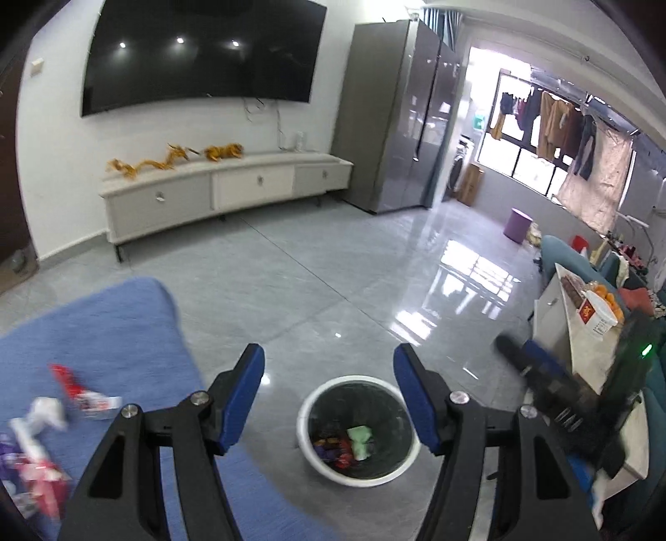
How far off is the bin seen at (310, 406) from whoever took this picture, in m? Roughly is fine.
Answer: I'd estimate 0.5 meters.
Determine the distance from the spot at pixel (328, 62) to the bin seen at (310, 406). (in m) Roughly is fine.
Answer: They're about 2.2 meters apart.
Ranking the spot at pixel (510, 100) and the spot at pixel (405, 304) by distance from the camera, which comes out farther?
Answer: My answer is the spot at pixel (510, 100).
